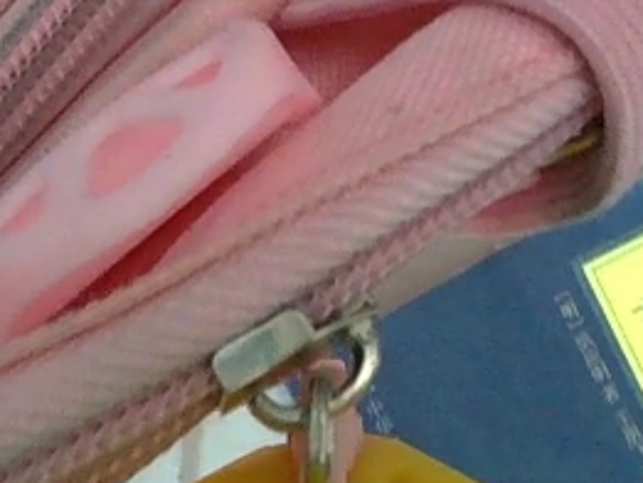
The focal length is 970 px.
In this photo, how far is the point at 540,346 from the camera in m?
0.268

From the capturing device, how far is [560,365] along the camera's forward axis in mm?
268

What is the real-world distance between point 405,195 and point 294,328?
0.043 ft

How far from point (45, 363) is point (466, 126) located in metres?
0.036

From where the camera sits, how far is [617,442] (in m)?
0.270

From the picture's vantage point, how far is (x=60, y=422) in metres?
0.069

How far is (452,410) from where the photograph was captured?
262mm

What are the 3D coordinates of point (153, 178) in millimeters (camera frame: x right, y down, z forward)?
(-13, -5, 76)

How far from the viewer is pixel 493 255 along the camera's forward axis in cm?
26.6

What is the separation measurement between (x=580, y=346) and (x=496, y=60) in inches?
8.04

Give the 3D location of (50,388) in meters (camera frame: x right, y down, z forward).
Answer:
(-0.019, 0.010, 0.069)

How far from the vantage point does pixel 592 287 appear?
0.269 metres

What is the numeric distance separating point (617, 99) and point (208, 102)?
0.033 metres

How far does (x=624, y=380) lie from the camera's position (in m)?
0.271

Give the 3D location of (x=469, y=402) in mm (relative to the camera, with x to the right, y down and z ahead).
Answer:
(39, 42, 263)

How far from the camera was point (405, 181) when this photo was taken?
2.93 inches
